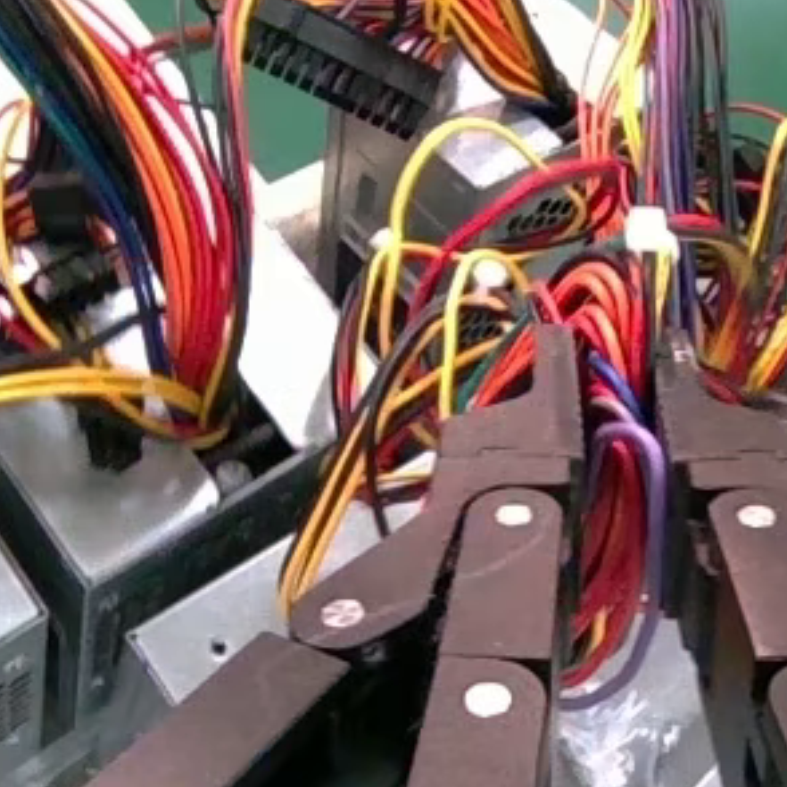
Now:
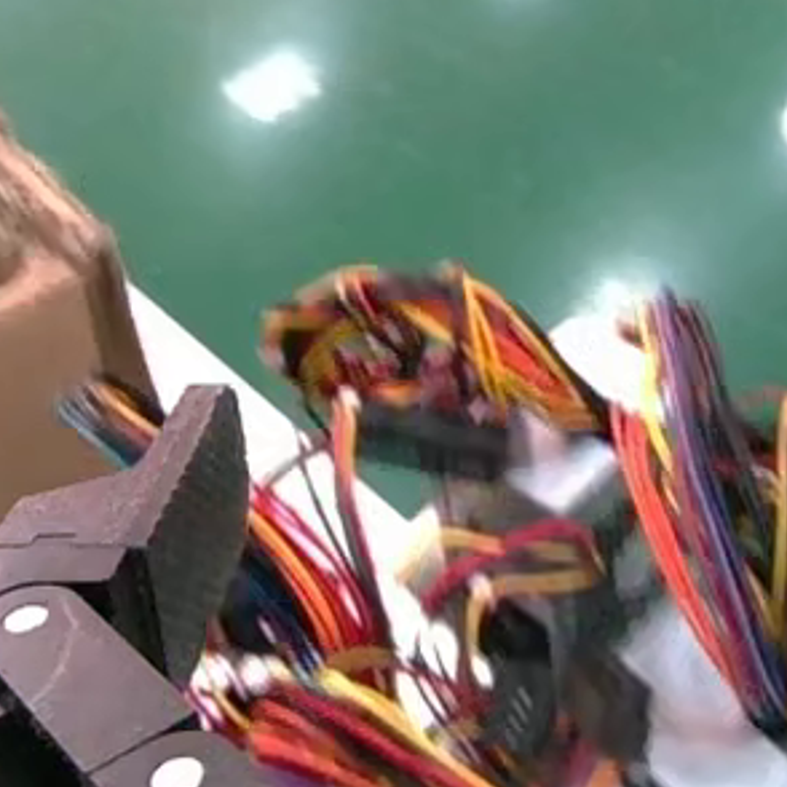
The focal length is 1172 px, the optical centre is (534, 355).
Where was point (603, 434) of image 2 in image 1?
[554, 112]
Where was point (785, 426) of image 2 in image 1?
[777, 150]
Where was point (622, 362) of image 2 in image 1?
[582, 44]
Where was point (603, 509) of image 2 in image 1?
[527, 205]
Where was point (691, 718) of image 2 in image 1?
hidden
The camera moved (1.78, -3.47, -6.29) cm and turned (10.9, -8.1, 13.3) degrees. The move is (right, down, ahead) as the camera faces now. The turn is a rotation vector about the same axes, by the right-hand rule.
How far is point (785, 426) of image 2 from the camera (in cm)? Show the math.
Match in image 1: (777, 150)
Lens distortion: small
Corrected for the turn = (777, 150) rotated by (-10.9, 8.1, -13.3) degrees = (919, 299)
Disparity in x = 919 - 785 = 134 px
Pixels from centre = 919 - 534 = 385 px
Depth = (focal length × move right - pixels from centre × move ahead) / disparity = (1172 × 1.78 - 385 × (-6.29)) / 134 = (2086.16 - (-2421.65)) / 134 = 4507.81 / 134 = 33.6 cm
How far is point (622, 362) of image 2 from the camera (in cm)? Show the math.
Match in image 1: (582, 44)
Lens distortion: small
Corrected for the turn = (582, 44) rotated by (-10.9, 8.1, -13.3) degrees = (698, 248)
Disparity in y = 248 - 362 = -114 px
Pixels from centre = 248 - 355 = -107 px
Depth = (focal length × move down - pixels from centre × move ahead) / disparity = (1172 × (-3.47) - (-107) × (-6.29)) / (-114) = (-4066.84 - 673.03) / (-114) = -4739.87 / (-114) = 41.6 cm
